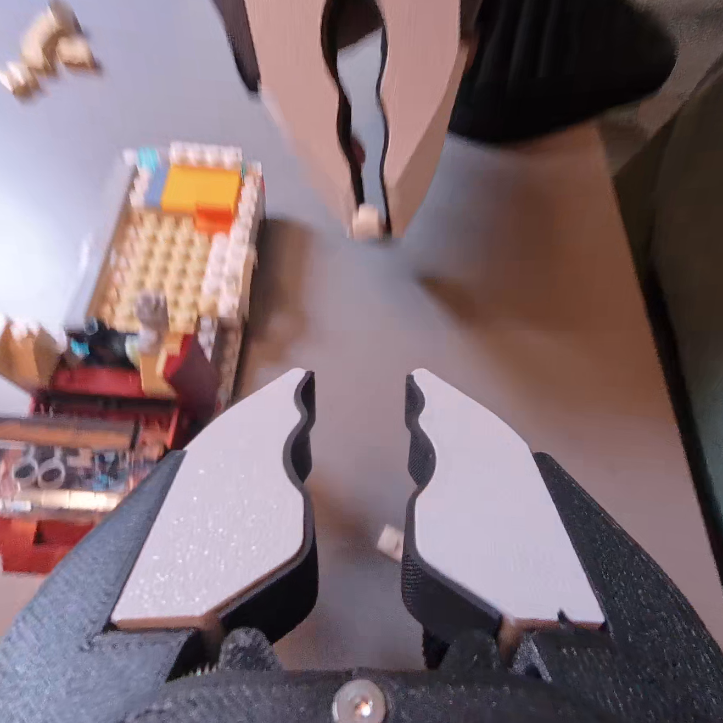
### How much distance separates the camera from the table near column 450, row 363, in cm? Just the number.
20.5

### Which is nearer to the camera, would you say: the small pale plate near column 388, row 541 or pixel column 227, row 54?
small pale plate near column 388, row 541

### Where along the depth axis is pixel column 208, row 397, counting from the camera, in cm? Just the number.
16.3

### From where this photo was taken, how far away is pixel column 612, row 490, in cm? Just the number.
18.1

